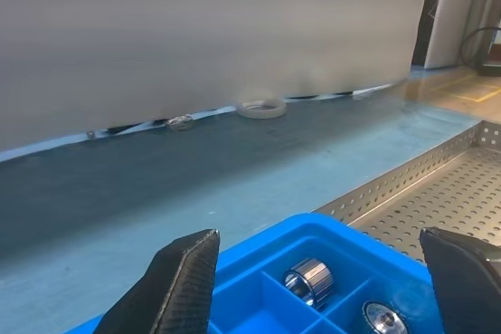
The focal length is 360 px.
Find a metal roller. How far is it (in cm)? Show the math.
Position in the image: (310, 280)
Opposite edges: (294, 266), (329, 295)
Size in pixels = sqrt((329 - 294)**2 + (295 - 266)**2) = 45 px
True size ~ 3.1 cm
Distance = focal length * true size / size in pixels = 360 * 3.1 / 45 = 24.8 cm
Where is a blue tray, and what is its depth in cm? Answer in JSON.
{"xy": [266, 329], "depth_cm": 24.2}
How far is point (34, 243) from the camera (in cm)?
31.5
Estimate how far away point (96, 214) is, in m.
0.36
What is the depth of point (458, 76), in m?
0.94
